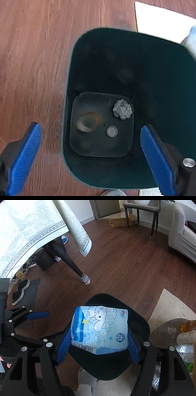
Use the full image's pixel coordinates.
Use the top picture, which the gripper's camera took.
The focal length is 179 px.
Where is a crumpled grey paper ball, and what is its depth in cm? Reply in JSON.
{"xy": [122, 109], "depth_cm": 47.4}
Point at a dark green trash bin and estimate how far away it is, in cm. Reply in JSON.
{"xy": [175, 120], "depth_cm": 31.8}
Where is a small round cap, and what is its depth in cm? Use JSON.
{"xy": [111, 131], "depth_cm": 47.3}
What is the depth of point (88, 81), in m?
0.446
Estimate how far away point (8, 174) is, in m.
0.066
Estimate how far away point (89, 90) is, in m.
0.497
